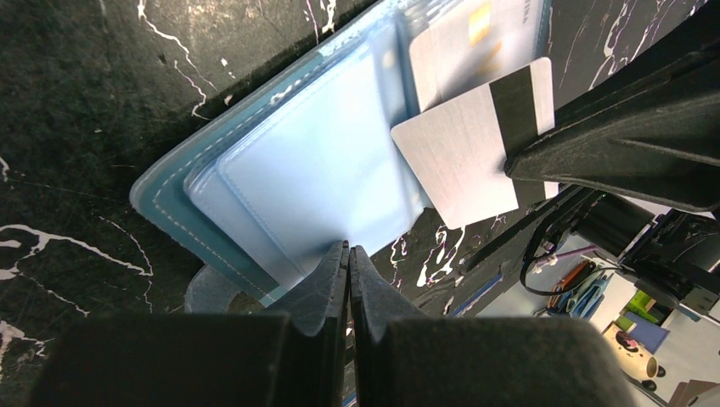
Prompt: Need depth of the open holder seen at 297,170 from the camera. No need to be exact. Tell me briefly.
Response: Close to 108 millimetres.

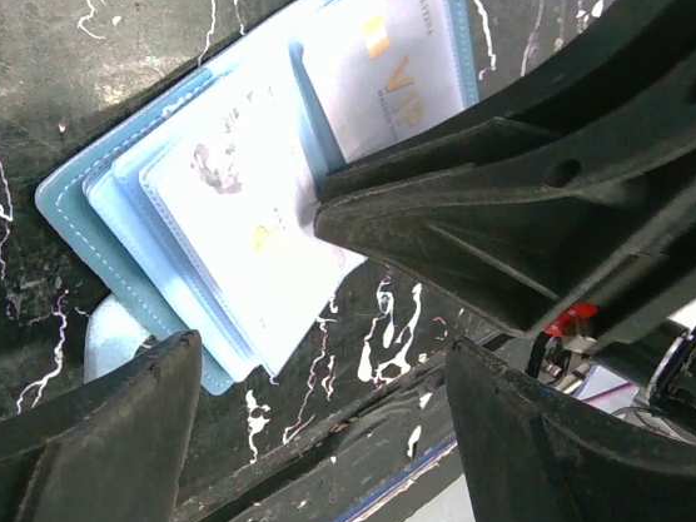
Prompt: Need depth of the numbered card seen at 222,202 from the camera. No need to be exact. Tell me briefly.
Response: Close to 155 millimetres.

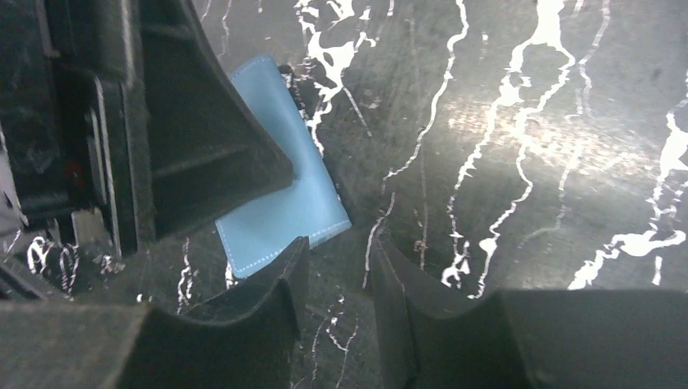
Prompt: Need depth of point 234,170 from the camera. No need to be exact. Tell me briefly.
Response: Close to 141 millimetres.

